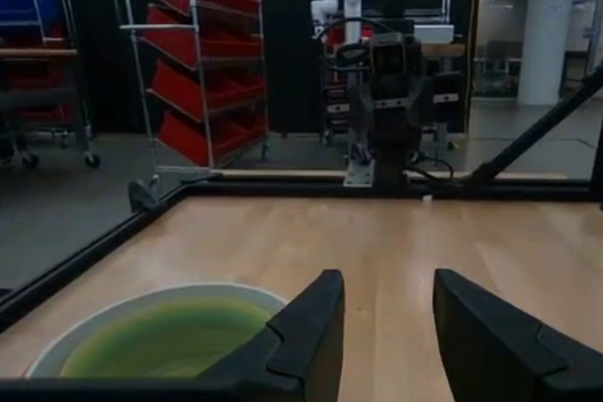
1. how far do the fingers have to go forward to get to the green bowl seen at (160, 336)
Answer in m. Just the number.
0.162
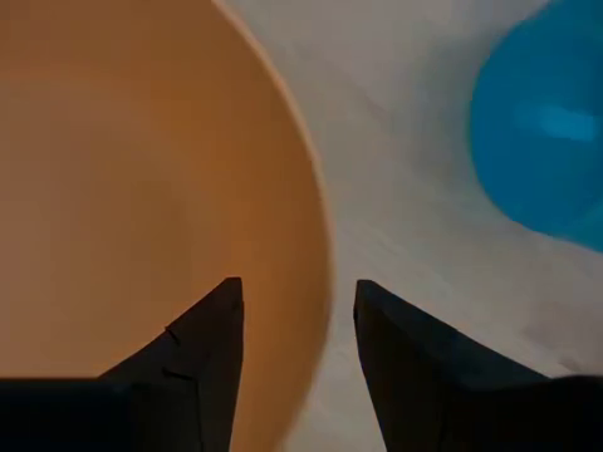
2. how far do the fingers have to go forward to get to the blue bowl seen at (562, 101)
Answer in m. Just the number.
0.099
